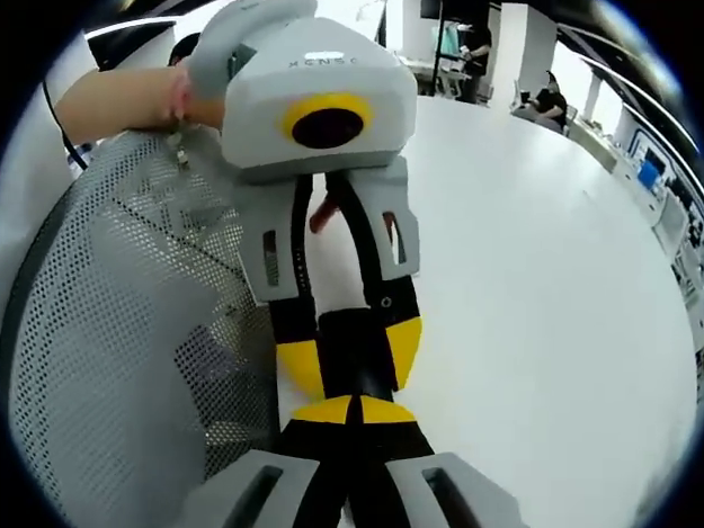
What's the depth of the point at <464, 96> in this frame, in centimetres? Answer in a sentence. The depth of the point at <464, 96> is 167.7 cm.
Depth of the point at <549, 260> from the viewer, in centimetres? Answer in a sentence. The photo places the point at <549, 260> at a depth of 19.6 cm.
Out of the point at <460, 267> and the point at <305, 280>, which one is the farther away? Answer in a sentence. As for the point at <460, 267> and the point at <305, 280>, the farther away is the point at <460, 267>.
Which is nearest the camera out of the point at <468, 419> and the point at <323, 307>? Answer in a sentence. Between the point at <468, 419> and the point at <323, 307>, the one more in the foreground is the point at <468, 419>.
What depth does the camera see the point at <462, 162> at, in centimetres? Answer in a sentence. The z-distance from the camera to the point at <462, 162> is 30.4 cm.
